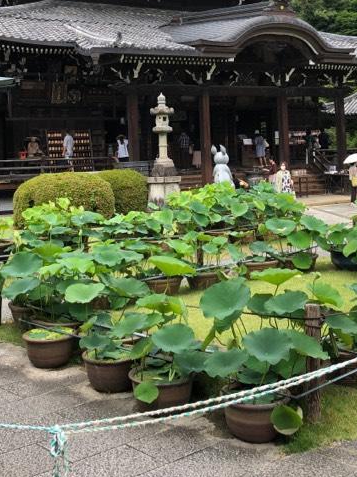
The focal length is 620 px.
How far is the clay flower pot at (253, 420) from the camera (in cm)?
383.8
